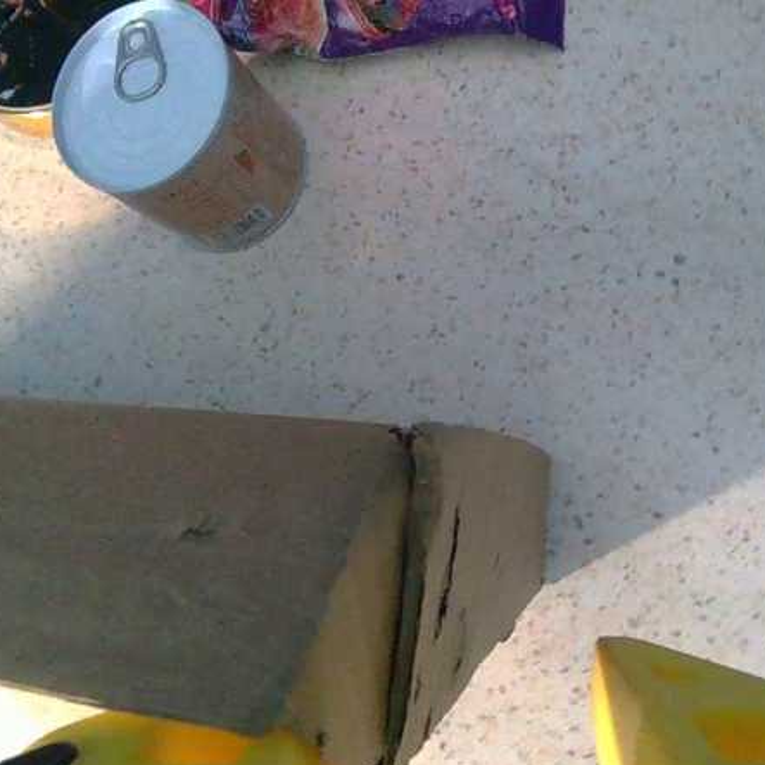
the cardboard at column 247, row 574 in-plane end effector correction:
2.5 cm to the left, then 2.3 cm up
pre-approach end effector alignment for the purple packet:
6.6 cm to the left, then 9.6 cm up
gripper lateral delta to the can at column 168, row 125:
10.8 cm to the left
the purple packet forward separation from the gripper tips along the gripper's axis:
25.8 cm
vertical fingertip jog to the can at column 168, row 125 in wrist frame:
6.1 cm up
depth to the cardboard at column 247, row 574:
7.6 cm
